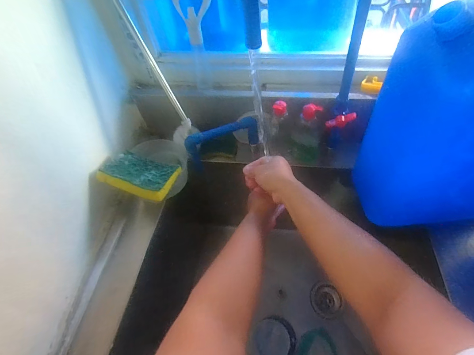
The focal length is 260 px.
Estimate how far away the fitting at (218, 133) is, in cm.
65.5
